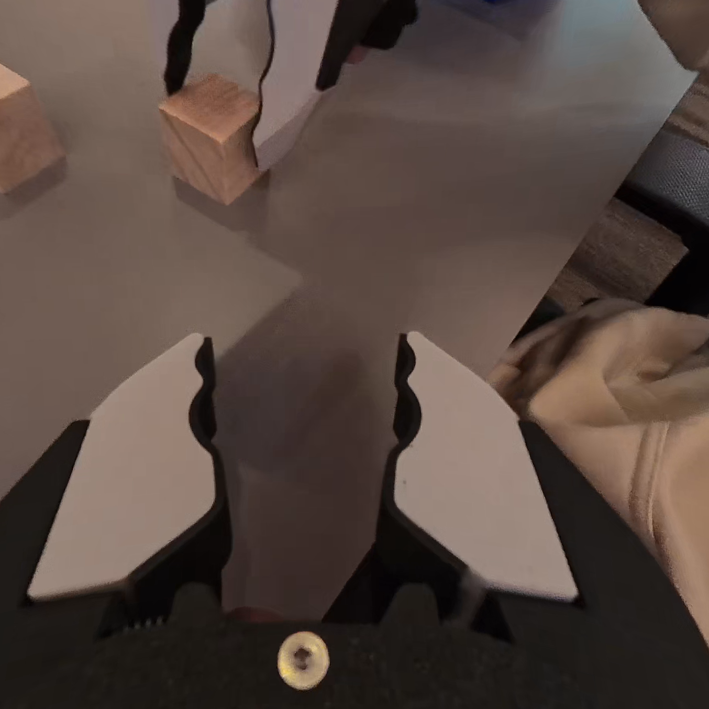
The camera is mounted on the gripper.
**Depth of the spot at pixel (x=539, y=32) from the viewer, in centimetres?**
Roughly 36.0 cm.

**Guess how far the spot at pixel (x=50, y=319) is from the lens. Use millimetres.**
172 mm, roughly.

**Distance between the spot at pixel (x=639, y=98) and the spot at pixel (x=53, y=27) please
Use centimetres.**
40.8 cm

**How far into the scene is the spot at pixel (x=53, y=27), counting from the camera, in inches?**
Close to 10.3 in.

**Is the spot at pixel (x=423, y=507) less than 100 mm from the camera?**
Yes.

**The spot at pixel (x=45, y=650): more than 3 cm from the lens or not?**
Yes.

